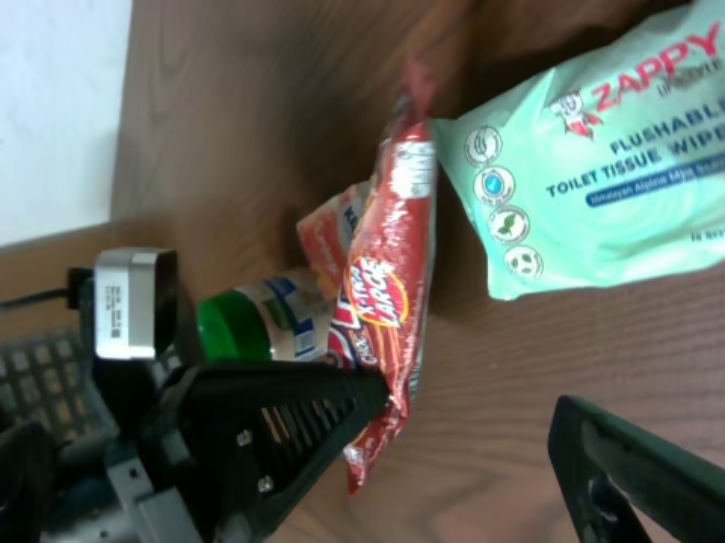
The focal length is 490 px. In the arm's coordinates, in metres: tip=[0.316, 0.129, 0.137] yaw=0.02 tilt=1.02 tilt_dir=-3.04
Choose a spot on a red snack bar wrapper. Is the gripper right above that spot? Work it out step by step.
Red snack bar wrapper: at (376, 337)
Where the gripper would land: (632, 283)
Error right in the picture ≈ -0.058 m
Error up in the picture ≈ -0.039 m
Picture right, in the arm's axes = (cos(yaw), sin(yaw)) = (cos(0.02), sin(0.02)) = (1.000, 0.020)
Picture up, in the arm's axes = (-sin(yaw), cos(yaw)) = (-0.020, 1.000)
Move = error right × picture right + error up × picture up = -0.058 × (1.000, 0.020) + (-0.039) × (-0.020, 1.000) = (-0.057, -0.040) m
Goal = tip + move = (0.316, 0.129) + (-0.057, -0.040) = (0.259, 0.089) m
Distance to move = √((-0.057)² + (-0.040)²) = 0.070 m
Lined up (within 0.02 m)? 0.070 ≥ 0.02, so no
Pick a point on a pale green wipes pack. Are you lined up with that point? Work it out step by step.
Pale green wipes pack: at (612, 165)
Where the gripper would land: (632, 283)
Error right in the picture ≈ -0.014 m
Error up in the picture ≈ 0.034 m
Picture right, in the arm's axes = (cos(yaw), sin(yaw)) = (cos(0.02), sin(0.02)) = (1.000, 0.020)
Picture up, in the arm's axes = (-sin(yaw), cos(yaw)) = (-0.020, 1.000)
Move = error right × picture right + error up × picture up = -0.014 × (1.000, 0.020) + 0.034 × (-0.020, 1.000) = (-0.015, 0.034) m
Goal = tip + move = (0.316, 0.129) + (-0.015, 0.034) = (0.301, 0.163) m
Distance to move = √((-0.015)² + 0.034²) = 0.037 m
Lined up (within 0.02 m)? 0.037 ≥ 0.02, so no
